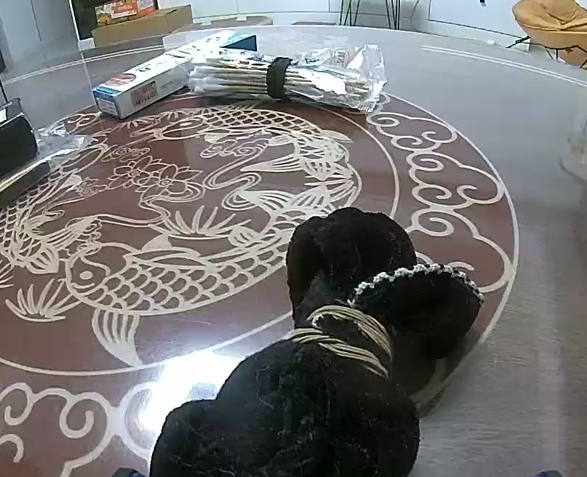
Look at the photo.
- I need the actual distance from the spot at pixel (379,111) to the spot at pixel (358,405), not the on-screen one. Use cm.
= 23.3
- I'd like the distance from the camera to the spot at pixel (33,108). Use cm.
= 38.5
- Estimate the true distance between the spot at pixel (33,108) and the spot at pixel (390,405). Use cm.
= 44.9
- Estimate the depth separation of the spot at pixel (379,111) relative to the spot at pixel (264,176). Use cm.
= 5.8
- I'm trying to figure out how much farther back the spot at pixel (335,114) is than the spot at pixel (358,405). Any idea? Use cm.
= 19.1
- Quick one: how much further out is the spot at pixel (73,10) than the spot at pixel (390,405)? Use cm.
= 293.7
